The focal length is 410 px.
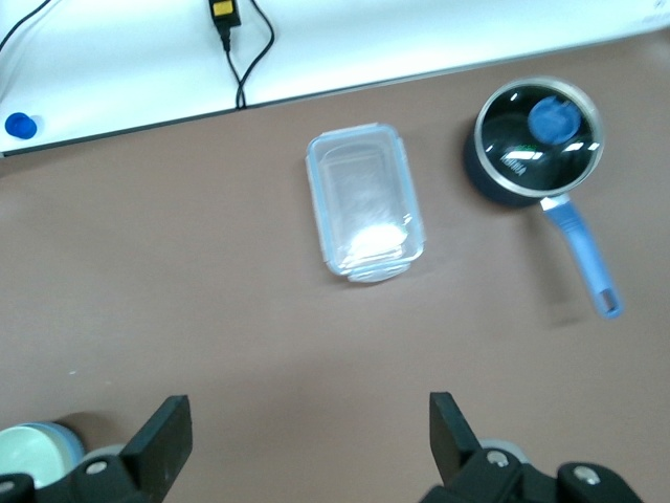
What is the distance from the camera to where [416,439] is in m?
0.588

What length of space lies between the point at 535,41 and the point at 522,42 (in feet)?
0.067

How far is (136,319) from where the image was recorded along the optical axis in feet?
2.041

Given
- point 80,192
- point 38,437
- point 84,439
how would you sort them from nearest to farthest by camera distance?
point 38,437
point 84,439
point 80,192

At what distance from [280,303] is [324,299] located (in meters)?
0.067

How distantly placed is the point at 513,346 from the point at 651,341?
0.668 ft

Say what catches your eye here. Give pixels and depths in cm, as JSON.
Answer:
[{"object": "stacked bowls", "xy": [37, 452], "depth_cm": 54.7}, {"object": "saucepan", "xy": [536, 143], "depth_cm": 57.2}, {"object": "container", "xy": [363, 202], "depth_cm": 58.9}]

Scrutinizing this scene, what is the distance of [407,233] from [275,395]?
0.309 metres

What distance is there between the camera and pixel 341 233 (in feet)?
1.911

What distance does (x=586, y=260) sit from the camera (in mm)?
533

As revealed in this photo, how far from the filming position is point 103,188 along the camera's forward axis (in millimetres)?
650

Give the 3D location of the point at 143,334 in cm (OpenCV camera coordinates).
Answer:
(-29.7, 12.5, 61.9)

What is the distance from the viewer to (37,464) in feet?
1.799

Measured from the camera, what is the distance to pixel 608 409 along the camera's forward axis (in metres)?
0.585

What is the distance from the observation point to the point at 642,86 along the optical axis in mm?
642

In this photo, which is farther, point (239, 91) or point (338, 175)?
point (239, 91)

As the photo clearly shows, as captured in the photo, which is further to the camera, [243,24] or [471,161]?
[243,24]

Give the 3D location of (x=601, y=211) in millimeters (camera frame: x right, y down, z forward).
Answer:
(407, -65, 620)
